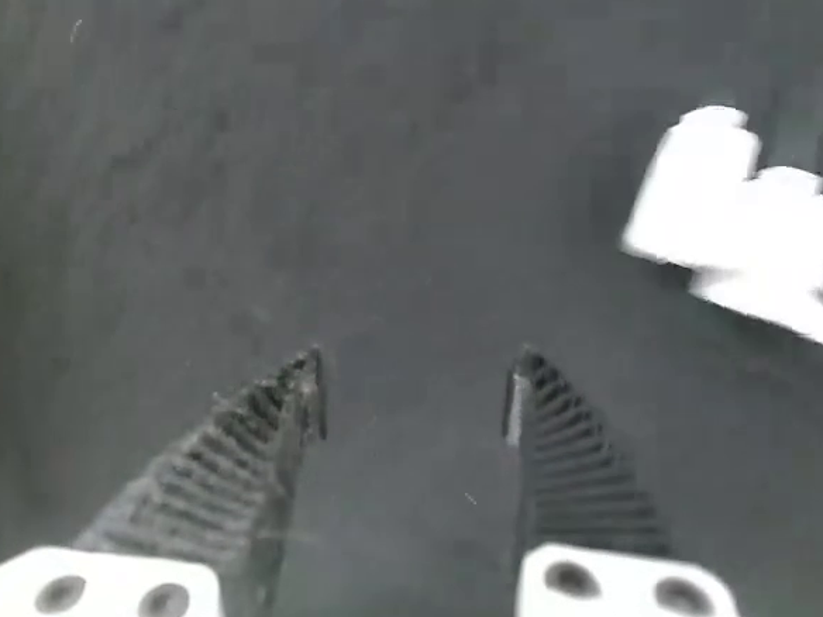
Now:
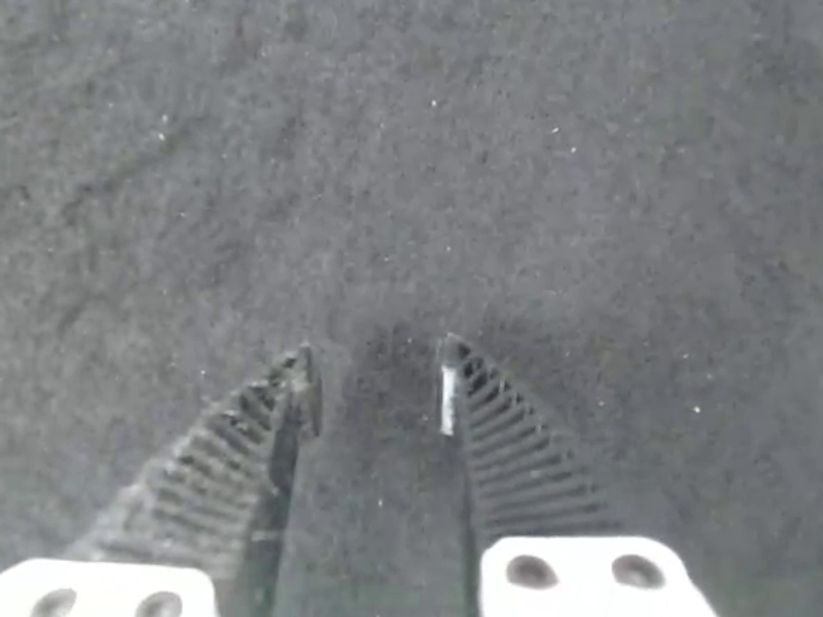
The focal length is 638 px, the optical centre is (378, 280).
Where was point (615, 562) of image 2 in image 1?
on the gripper
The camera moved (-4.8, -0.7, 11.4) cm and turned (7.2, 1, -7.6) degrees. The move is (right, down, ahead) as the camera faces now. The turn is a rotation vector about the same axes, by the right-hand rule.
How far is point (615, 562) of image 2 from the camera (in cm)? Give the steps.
Match in image 1: it moves with the camera, so can't triangulate
Depth by eye: about 7.6 cm
